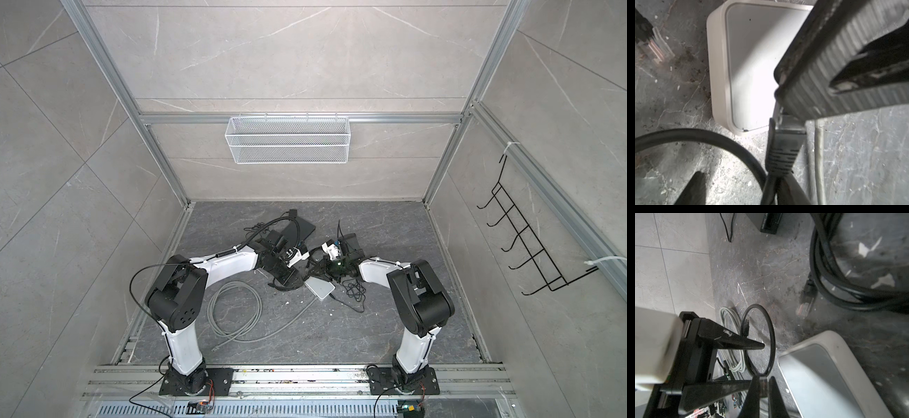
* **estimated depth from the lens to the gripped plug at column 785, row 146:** 7.7 centimetres.
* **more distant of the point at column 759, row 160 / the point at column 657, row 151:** The point at column 759, row 160.
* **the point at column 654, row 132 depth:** 10.1 centimetres.
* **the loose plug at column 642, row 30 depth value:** 8.6 centimetres.
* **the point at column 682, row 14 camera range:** 10.6 centimetres.
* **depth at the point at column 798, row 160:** 17.1 centimetres.
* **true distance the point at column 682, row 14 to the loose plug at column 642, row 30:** 2.8 centimetres.
